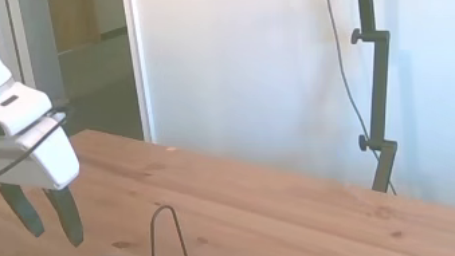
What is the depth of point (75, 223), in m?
0.66
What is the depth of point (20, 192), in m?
0.70
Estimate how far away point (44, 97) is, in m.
0.60
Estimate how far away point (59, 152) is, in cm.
58.8
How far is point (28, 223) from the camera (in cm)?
70.6
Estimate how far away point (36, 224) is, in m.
0.71
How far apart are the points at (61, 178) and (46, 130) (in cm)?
5.6
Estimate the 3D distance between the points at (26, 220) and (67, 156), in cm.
16.9
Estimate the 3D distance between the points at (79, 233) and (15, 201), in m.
0.10
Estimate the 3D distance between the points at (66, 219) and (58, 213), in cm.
1.3
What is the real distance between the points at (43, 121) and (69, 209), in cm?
12.6
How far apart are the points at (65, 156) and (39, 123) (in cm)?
4.6
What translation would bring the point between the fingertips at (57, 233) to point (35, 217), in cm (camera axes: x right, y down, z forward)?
-3.4, -1.5, 2.3
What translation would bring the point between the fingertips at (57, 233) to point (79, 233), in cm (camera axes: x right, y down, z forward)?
3.5, -0.9, -3.0
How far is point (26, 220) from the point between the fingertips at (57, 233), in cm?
4.8
